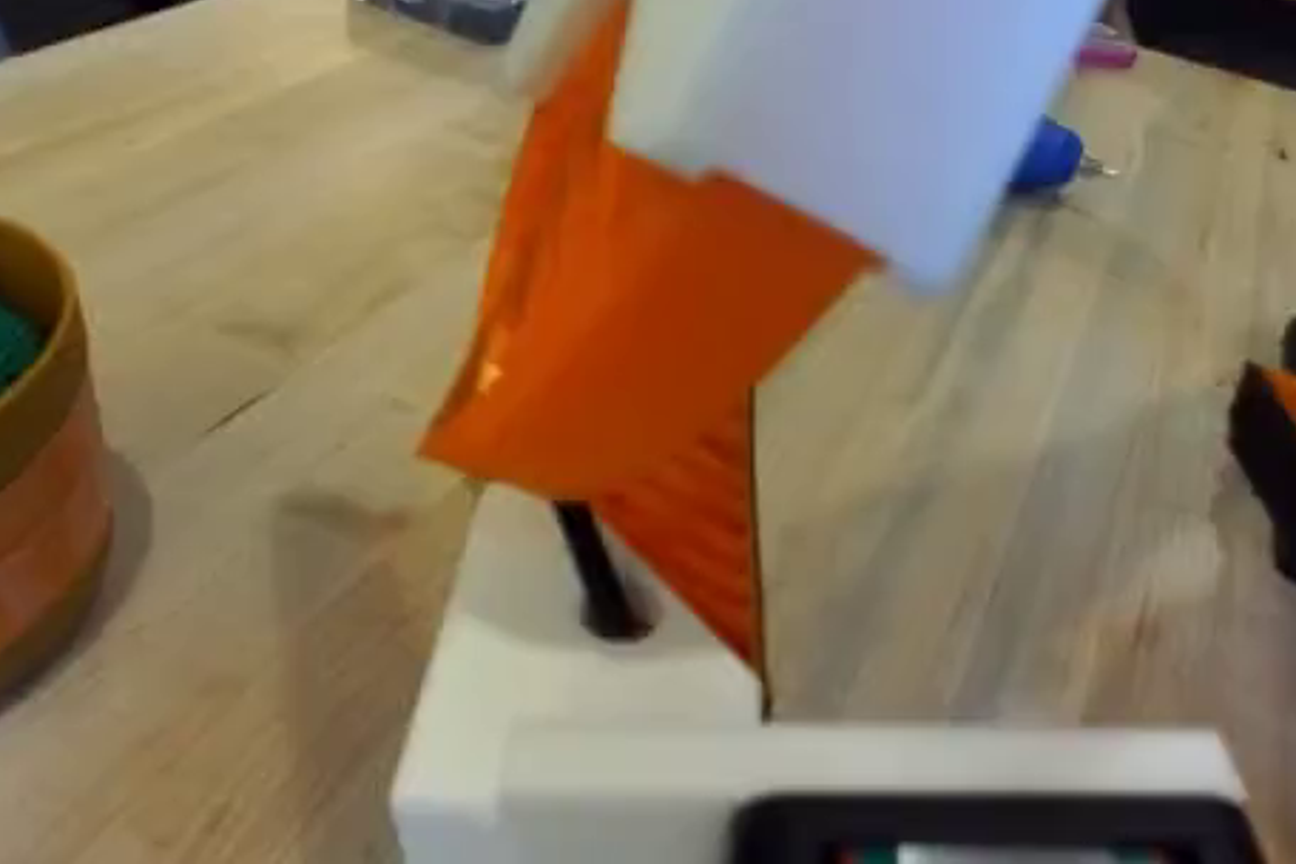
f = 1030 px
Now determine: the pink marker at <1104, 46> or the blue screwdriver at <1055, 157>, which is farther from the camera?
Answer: pink marker
